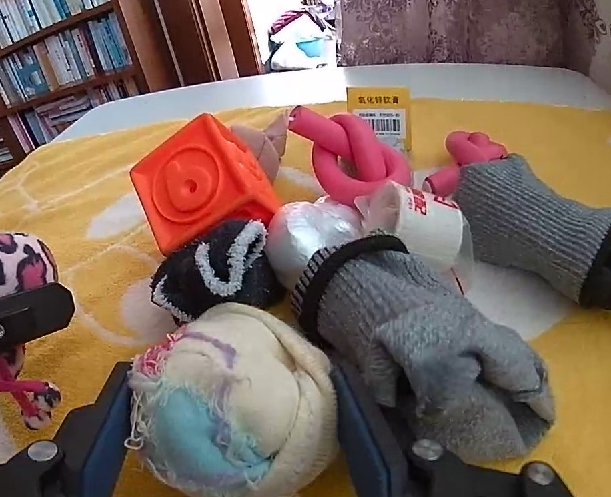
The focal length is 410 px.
> what is distance of pixel (324,185) to the camera
[centimetres]
22.2 centimetres
> farther from camera: pixel (297,172) or pixel (259,19)?
Pixel (259,19)
> How far apart, point to point, are pixel (324,185) and pixel (259,19) in centimetres?
300.1 centimetres
